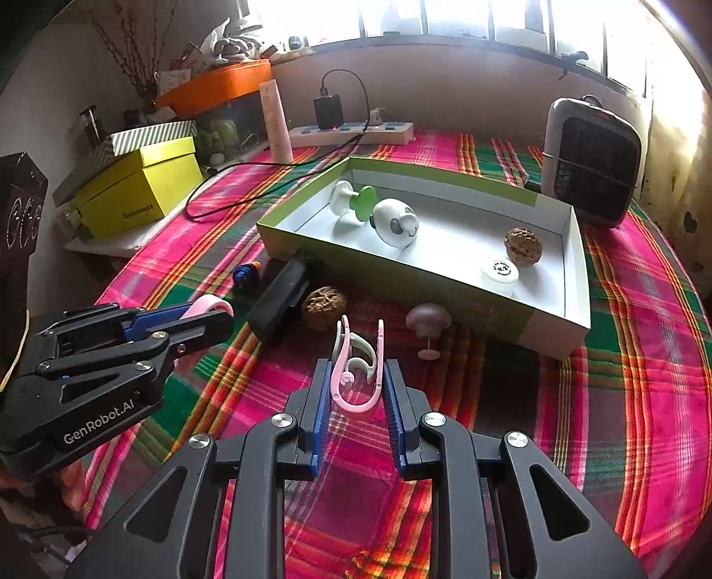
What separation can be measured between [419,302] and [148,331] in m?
0.153

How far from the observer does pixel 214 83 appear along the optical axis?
1.182ft

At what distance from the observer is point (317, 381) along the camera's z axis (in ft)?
0.329

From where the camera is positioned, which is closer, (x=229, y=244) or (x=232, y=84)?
(x=229, y=244)

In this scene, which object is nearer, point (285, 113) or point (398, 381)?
point (398, 381)

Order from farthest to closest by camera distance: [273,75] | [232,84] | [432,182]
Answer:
1. [273,75]
2. [232,84]
3. [432,182]

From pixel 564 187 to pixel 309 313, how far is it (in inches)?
11.12

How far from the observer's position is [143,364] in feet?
0.259

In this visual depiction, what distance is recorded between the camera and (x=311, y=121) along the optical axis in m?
0.560

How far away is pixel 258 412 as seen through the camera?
14.0 centimetres

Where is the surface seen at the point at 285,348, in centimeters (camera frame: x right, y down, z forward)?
(-4.3, 3.2, 16.8)

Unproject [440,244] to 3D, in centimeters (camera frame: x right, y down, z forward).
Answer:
(7.0, -4.5, 21.3)

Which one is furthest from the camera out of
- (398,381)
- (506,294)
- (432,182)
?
(432,182)

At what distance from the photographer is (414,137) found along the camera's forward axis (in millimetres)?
423

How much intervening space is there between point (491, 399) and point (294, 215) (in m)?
0.213

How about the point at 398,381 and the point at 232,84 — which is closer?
the point at 398,381

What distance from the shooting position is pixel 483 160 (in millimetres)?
340

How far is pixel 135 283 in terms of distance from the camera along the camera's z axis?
247mm

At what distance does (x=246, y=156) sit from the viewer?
504mm

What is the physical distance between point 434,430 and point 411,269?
9.6cm

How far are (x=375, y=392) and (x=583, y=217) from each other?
0.976ft

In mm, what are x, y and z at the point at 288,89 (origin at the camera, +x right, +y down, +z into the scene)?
(-158, -507, 507)

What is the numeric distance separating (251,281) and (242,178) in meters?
0.280
